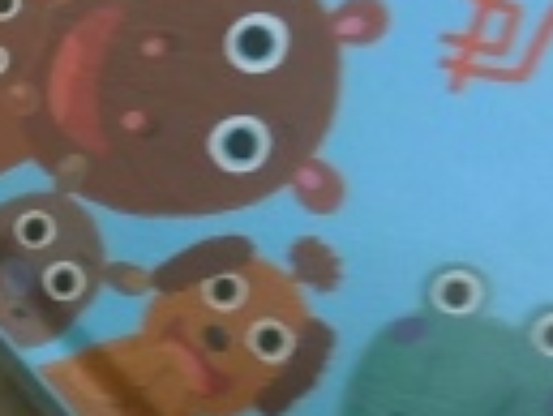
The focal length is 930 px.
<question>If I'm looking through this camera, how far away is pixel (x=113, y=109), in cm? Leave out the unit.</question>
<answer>16.1</answer>
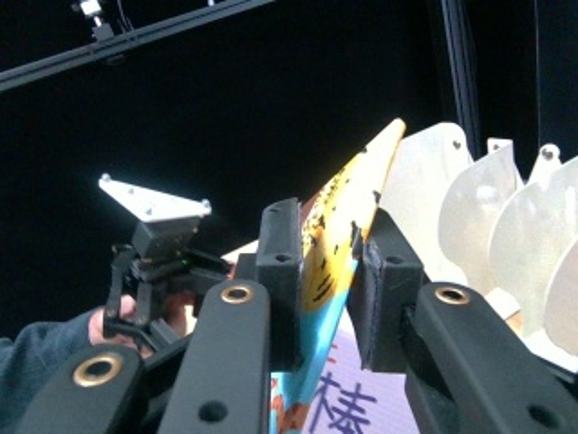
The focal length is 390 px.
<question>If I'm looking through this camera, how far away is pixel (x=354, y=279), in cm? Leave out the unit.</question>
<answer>9.5</answer>
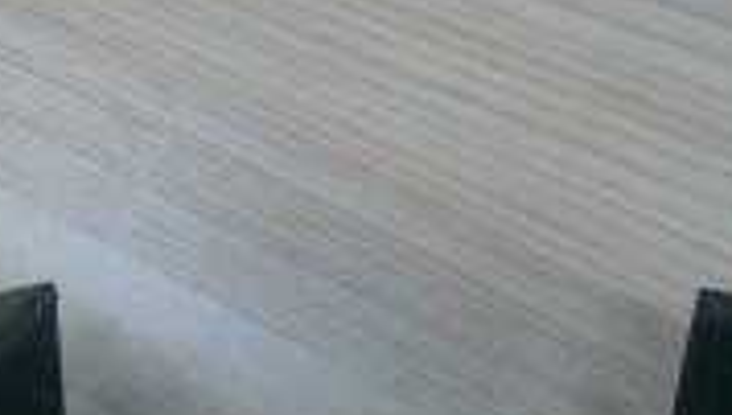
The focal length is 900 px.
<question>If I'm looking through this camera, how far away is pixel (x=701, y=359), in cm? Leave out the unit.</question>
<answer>9.0</answer>
